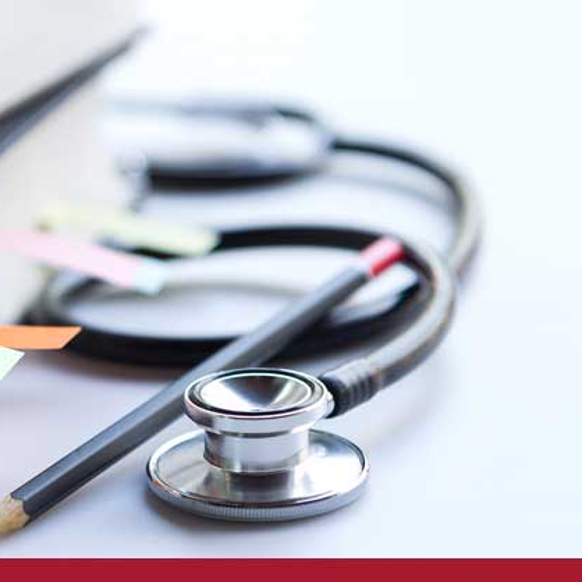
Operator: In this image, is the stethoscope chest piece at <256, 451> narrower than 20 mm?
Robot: no
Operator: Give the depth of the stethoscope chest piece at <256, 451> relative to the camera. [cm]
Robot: Maybe 49.6 cm.
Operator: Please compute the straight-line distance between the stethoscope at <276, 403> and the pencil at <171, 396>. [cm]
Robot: My estimate is 3.0 cm.
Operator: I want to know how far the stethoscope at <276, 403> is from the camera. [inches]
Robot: Maybe 19.7 in.
